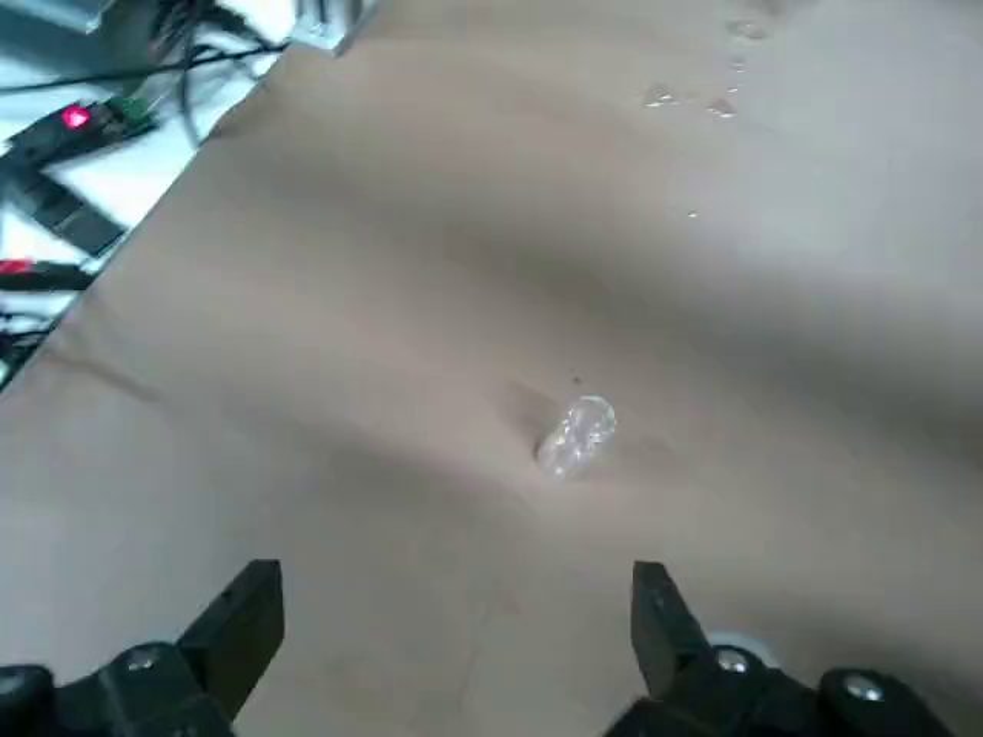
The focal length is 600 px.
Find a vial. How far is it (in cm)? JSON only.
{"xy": [589, 423], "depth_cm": 36.9}
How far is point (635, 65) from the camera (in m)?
0.518
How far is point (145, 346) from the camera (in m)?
0.350
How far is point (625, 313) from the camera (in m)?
0.407
